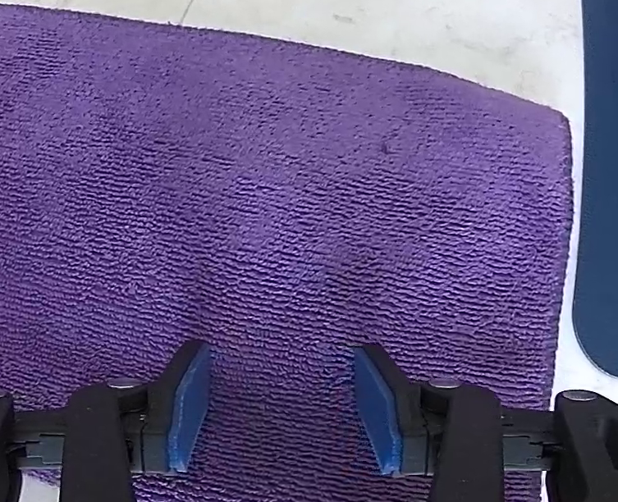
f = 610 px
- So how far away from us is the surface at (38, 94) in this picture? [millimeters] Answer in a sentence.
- From the viewpoint of this photo, the surface at (38, 94) is 197 millimeters away.
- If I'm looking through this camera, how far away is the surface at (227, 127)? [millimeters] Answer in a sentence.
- The surface at (227, 127) has a depth from the camera of 197 millimeters.
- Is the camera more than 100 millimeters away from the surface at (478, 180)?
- Yes
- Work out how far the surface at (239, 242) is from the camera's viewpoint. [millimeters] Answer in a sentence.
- The estimated depth of the surface at (239, 242) from the camera is 184 millimeters.
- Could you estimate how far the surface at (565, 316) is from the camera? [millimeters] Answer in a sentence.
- Seen from the camera, the surface at (565, 316) lies at a depth of 185 millimeters.
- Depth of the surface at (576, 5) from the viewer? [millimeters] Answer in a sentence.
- The surface at (576, 5) lies at roughly 234 millimeters from the camera.
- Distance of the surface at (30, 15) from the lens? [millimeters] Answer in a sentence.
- The distance between the lens and the surface at (30, 15) is 210 millimeters.
